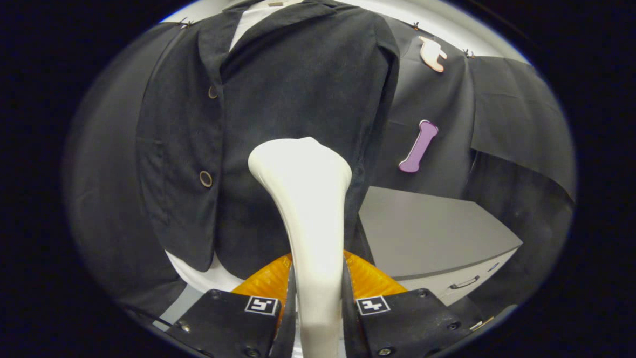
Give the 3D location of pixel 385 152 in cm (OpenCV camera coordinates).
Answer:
(29.3, -13.7, 71.1)

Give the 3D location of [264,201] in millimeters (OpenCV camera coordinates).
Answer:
(-63, 29, 196)

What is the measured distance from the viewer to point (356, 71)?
6.78 inches

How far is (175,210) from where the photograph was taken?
6.99 inches

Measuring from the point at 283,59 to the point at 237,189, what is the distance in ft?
0.617

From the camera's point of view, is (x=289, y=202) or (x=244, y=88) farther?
(x=244, y=88)

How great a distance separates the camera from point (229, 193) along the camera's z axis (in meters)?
0.189

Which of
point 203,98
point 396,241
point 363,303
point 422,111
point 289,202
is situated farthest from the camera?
point 422,111

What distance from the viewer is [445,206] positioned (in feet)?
1.151

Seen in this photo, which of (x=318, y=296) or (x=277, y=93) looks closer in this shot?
(x=318, y=296)

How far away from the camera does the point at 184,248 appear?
186 millimetres

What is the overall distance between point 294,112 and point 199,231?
0.213 m

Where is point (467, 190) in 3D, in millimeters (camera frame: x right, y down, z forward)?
(857, 70, 714)

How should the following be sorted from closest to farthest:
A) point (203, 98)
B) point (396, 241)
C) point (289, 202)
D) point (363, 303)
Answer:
point (363, 303), point (289, 202), point (203, 98), point (396, 241)

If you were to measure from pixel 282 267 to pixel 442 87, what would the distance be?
98.3 cm

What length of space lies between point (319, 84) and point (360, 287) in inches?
8.61

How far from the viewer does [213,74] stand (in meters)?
0.140

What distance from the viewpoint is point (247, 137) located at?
176 millimetres

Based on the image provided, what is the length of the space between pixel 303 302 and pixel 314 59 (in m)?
0.271

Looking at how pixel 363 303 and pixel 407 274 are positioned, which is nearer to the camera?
pixel 363 303

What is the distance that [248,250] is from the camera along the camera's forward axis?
0.207 metres

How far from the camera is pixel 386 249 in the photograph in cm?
20.4

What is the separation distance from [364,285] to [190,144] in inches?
9.15
